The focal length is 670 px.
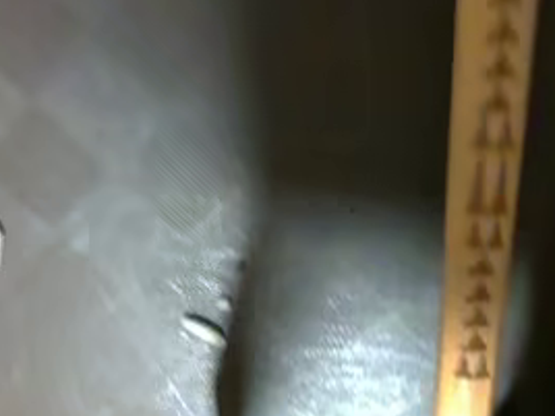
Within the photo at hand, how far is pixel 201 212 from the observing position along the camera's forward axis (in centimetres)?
8.6

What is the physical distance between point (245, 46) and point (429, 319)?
1.62 inches

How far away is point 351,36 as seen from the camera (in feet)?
0.239

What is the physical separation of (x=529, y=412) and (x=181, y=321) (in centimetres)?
5.0

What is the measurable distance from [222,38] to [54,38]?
0.020m

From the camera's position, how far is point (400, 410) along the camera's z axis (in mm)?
93

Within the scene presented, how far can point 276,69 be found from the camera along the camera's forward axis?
76mm

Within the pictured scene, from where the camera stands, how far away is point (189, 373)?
9.8 cm

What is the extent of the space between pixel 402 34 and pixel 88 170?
4.2cm

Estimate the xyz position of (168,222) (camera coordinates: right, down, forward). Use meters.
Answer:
(-0.014, 0.002, 0.088)

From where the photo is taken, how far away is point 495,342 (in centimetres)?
8.0

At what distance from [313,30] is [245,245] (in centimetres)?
2.9

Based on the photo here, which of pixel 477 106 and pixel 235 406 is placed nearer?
pixel 477 106

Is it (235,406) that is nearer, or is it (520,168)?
(520,168)

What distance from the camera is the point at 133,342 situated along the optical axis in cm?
9.8

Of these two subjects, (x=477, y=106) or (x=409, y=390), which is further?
(x=409, y=390)

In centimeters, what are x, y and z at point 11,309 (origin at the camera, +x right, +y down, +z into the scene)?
(-3.8, 1.5, 10.0)

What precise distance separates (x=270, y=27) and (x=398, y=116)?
0.056ft

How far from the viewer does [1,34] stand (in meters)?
0.082

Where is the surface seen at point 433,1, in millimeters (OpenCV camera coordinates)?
(16, -22, 70)

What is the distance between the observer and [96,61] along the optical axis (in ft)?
0.265
